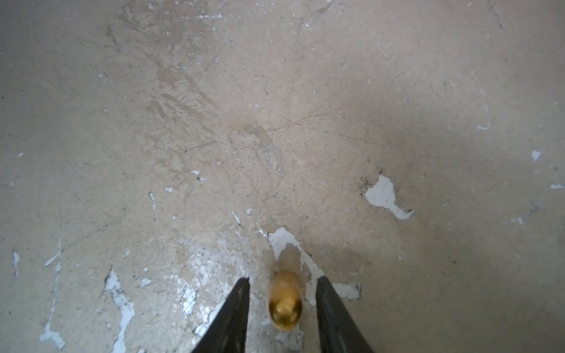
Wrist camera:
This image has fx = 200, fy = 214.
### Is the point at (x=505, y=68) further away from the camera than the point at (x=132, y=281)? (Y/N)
Y.

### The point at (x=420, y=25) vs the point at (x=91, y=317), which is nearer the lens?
Going with the point at (x=91, y=317).

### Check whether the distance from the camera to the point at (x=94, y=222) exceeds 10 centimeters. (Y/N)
Y.

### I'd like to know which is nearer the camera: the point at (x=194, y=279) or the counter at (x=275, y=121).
The point at (x=194, y=279), I think.

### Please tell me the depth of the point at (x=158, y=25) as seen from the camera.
Depth: 17 centimeters.

